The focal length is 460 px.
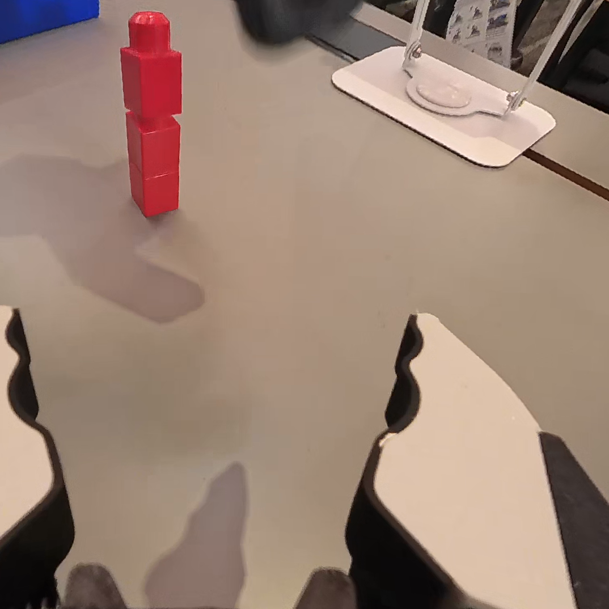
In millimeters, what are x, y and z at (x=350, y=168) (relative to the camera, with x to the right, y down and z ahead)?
(38, -130, 475)

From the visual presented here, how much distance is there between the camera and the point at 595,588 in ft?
0.216

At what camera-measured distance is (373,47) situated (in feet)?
2.179

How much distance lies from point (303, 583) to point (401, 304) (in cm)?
21.4

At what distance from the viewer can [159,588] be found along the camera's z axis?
0.689 feet

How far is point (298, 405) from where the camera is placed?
11.65 inches

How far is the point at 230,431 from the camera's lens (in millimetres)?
273

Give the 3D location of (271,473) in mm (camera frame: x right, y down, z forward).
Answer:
(-21, 100, 263)

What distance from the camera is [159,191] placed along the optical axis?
1.185 ft

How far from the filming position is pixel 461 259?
423 mm

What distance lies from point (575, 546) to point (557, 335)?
0.350 metres

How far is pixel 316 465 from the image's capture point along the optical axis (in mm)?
273

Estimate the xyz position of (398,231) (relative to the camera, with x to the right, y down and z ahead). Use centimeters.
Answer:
(7.6, -6.1, 43.0)

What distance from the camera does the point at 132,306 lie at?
12.29 inches
